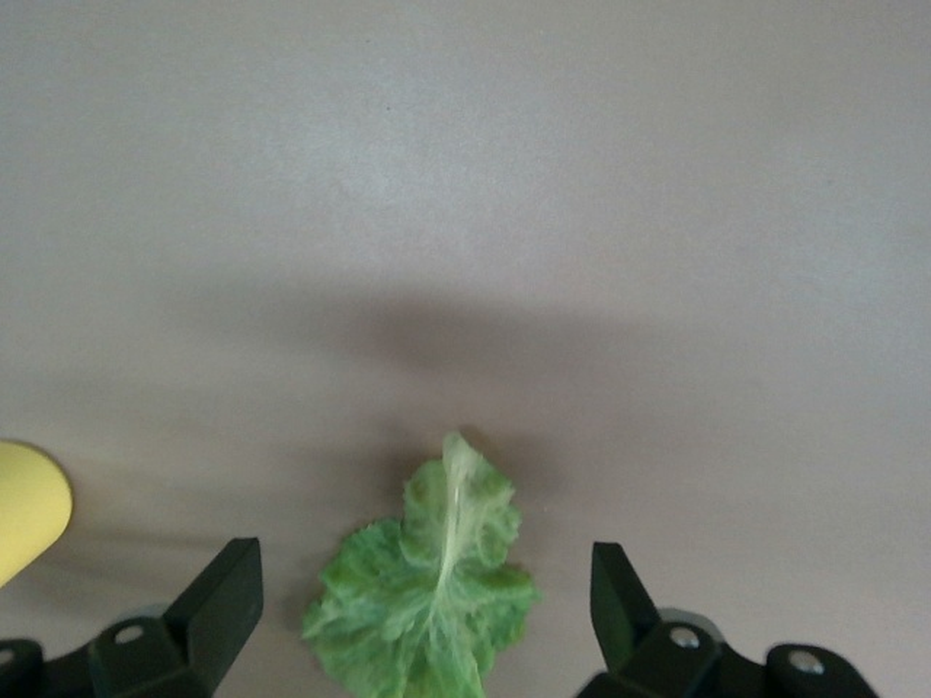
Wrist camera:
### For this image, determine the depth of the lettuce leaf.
~0.290 m

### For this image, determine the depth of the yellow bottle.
~0.263 m

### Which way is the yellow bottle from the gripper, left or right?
left

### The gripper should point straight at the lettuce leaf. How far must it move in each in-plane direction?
left 0.014 m, down 0.088 m

